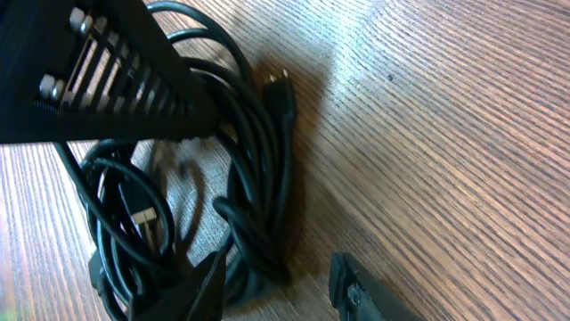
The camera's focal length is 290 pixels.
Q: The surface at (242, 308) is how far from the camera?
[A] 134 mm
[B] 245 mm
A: A
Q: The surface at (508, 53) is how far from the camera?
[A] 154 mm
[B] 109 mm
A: B
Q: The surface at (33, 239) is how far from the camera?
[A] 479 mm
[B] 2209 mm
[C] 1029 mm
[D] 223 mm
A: D
